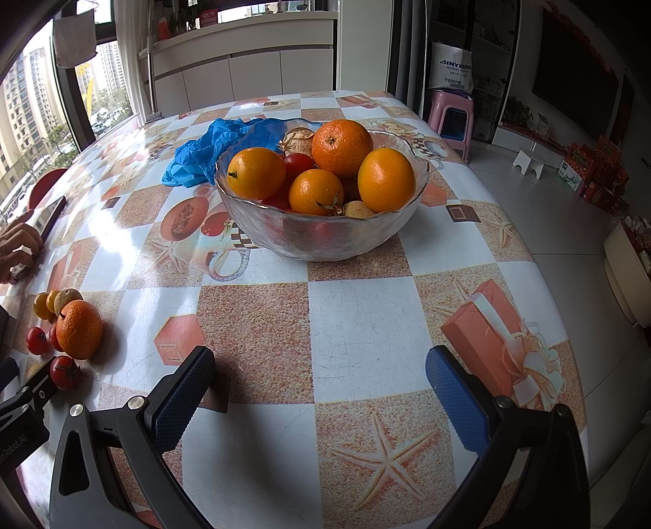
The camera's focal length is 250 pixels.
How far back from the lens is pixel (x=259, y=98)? 40.1 centimeters
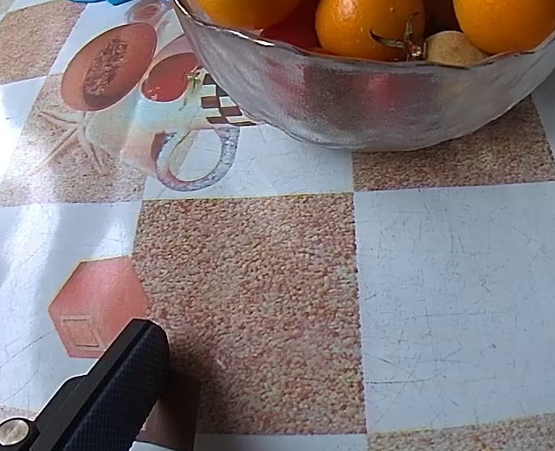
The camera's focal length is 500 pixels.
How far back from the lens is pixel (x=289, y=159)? 15.5 centimeters
